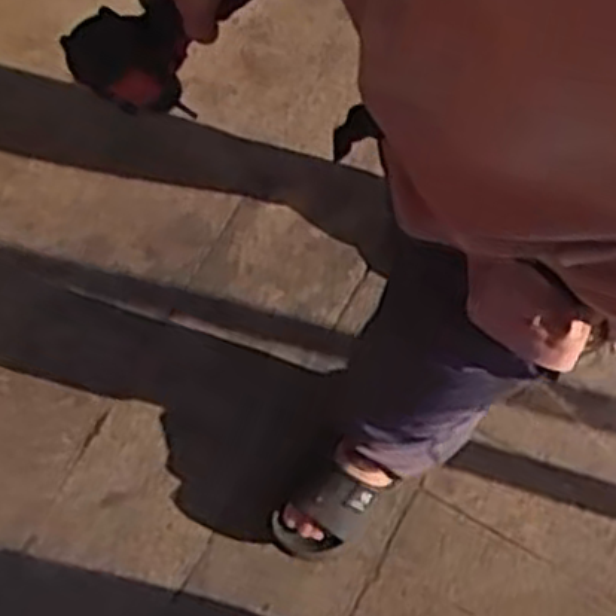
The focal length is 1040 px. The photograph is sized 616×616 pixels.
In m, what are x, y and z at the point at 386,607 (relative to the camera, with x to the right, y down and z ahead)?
(0.095, 0.354, 1.284)

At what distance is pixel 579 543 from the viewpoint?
1.296 metres

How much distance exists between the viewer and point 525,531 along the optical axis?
1.303m

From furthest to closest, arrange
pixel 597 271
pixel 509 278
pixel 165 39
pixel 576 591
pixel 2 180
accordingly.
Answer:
pixel 2 180, pixel 576 591, pixel 165 39, pixel 509 278, pixel 597 271

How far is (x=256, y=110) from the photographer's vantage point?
139.7cm

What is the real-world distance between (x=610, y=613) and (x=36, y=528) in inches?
27.62

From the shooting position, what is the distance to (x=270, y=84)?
4.598 feet

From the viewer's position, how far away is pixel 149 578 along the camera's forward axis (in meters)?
1.308

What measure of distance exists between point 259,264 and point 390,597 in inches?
17.25

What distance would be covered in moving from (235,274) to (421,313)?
537 mm

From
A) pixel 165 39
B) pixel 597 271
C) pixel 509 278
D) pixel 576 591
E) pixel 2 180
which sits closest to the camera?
pixel 597 271

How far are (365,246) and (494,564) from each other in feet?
1.403

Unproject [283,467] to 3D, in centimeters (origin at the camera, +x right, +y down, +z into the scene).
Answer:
(-2.9, 19.2, 130.0)

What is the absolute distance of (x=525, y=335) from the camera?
0.588 metres

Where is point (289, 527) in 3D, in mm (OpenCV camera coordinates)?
(-20, 255, 1263)

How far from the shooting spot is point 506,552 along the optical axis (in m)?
1.299

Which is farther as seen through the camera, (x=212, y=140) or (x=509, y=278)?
(x=212, y=140)

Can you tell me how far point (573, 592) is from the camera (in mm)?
1287

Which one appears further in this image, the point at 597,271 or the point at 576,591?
the point at 576,591

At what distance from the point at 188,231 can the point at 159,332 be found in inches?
5.38

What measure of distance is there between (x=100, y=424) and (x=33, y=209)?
1.001ft

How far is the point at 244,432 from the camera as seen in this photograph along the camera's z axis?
132.0cm
